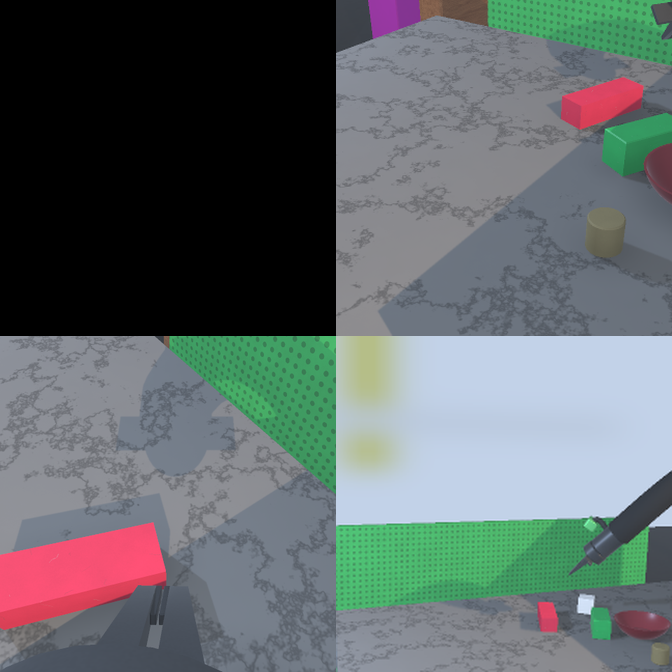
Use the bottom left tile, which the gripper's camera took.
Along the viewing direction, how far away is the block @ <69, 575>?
About 8.4 inches.
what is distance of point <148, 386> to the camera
About 14.8 inches.
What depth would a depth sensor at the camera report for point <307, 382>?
About 19.2 inches.
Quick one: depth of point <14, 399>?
About 14.2 inches.
